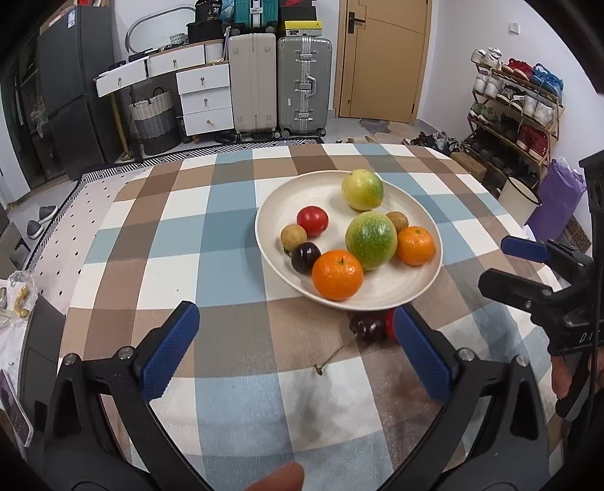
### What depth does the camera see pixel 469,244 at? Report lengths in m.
0.254 metres

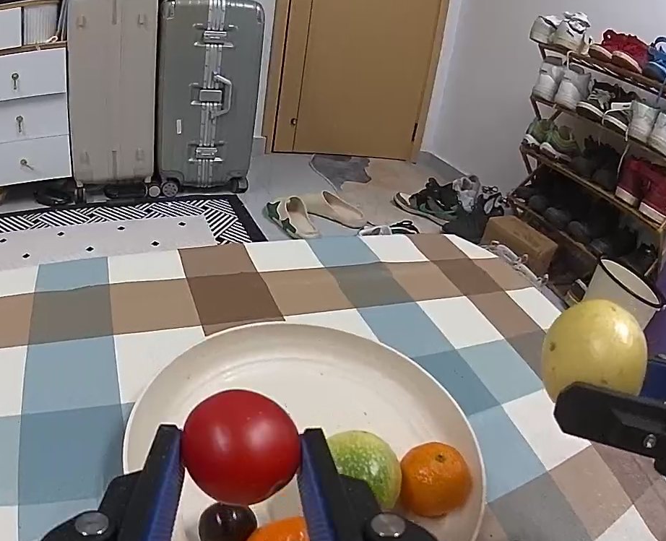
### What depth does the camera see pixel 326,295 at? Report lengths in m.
0.393 metres

